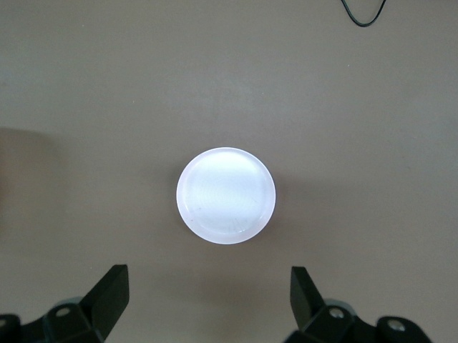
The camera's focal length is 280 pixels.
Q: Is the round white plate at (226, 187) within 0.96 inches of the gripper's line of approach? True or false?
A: True
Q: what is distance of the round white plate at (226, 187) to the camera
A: Seen from the camera, the round white plate at (226, 187) lies at a depth of 20.7 inches.
